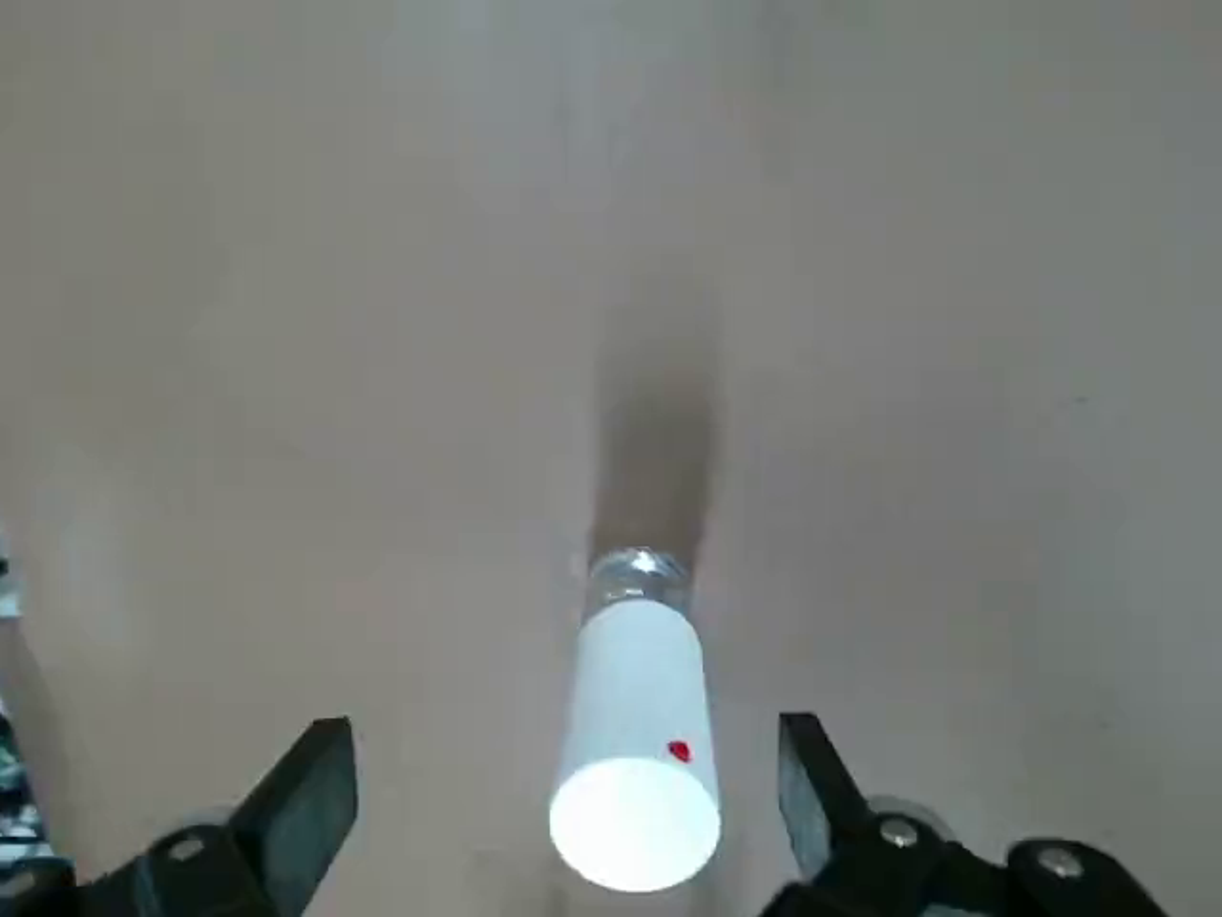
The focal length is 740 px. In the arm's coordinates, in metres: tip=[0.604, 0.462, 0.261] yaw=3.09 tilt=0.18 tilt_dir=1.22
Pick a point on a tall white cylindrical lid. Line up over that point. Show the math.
Tall white cylindrical lid: at (634, 803)
Going straight down, the gripper lands at: (624, 429)
Gap right in the picture ≈ 0.010 m
Gap up in the picture ≈ -0.087 m
Picture right, in the arm's axes = (cos(yaw), sin(yaw)) = (cos(3.09), sin(3.09)) = (-0.999, 0.052)
Picture up, in the arm's axes = (-sin(yaw), cos(yaw)) = (-0.052, -0.999)
Move = gap right × picture right + gap up × picture up = 0.010 × (-0.999, 0.052) + (-0.087) × (-0.052, -0.999) = (-0.005, 0.087) m
Goal = tip + move = (0.604, 0.462) + (-0.005, 0.087) = (0.599, 0.549) m
Length of the move = √((-0.005)² + 0.087²) = 0.087 m
Lined up to begin with (within 0.02 m)? 0.087 ≥ 0.02, so no
